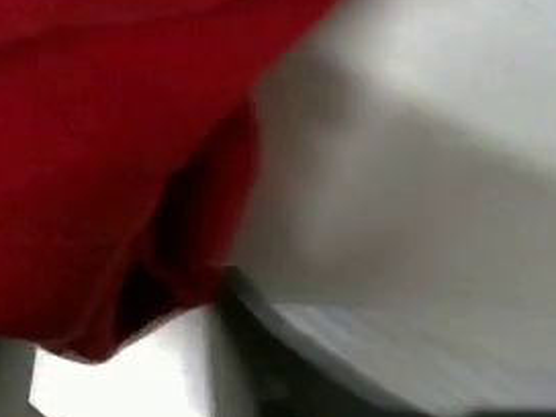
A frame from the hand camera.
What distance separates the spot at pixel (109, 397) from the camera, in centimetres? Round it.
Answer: 20 centimetres.
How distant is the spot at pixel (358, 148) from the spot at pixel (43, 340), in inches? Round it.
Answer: 2 inches.
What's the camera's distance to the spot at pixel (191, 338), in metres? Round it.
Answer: 0.16 metres.
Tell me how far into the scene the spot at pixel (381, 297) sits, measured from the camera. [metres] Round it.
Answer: 0.12 metres.
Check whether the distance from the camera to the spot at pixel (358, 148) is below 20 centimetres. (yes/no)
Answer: Yes.
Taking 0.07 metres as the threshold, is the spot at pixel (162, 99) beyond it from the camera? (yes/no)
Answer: Yes.
